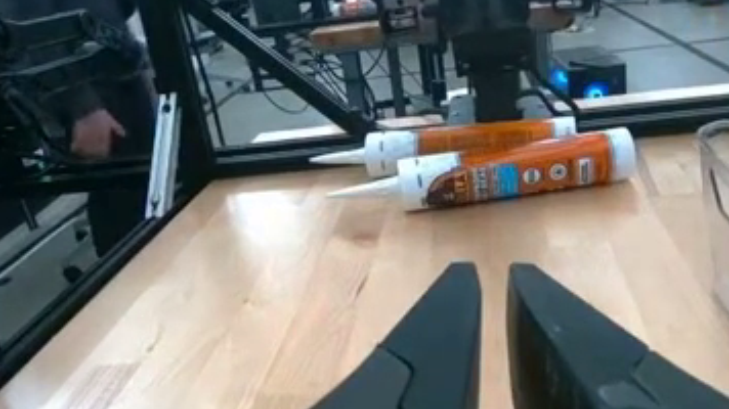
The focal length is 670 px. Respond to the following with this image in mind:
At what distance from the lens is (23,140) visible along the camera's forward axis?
854mm

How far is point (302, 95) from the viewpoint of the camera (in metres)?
0.76

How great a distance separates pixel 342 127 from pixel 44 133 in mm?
380

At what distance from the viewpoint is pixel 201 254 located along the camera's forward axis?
61.5 centimetres

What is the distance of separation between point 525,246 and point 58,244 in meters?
2.95

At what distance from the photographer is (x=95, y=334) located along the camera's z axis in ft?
1.68

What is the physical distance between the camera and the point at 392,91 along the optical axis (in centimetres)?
218.0

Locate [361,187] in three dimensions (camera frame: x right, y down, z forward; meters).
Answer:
(-0.001, -0.017, 0.641)

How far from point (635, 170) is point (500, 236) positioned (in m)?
0.16

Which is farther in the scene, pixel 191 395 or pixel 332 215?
pixel 332 215

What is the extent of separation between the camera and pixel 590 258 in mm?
482

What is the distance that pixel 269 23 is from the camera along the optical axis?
229.3cm

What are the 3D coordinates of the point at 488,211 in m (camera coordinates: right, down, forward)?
(0.112, 0.006, 0.591)

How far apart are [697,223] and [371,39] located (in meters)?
1.58

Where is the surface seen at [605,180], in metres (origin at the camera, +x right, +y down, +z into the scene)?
(0.222, -0.022, 0.595)

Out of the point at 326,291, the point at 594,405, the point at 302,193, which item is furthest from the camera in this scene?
the point at 302,193

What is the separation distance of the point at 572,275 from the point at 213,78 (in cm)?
53.8

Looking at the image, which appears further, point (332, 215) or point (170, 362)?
point (332, 215)

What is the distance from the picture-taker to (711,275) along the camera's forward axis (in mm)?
431

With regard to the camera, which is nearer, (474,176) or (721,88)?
(474,176)

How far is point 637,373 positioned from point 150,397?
40.1 cm

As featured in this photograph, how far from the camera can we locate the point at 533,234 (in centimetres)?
53.7

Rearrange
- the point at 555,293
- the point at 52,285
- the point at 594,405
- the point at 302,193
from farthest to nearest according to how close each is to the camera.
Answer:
1. the point at 52,285
2. the point at 302,193
3. the point at 555,293
4. the point at 594,405
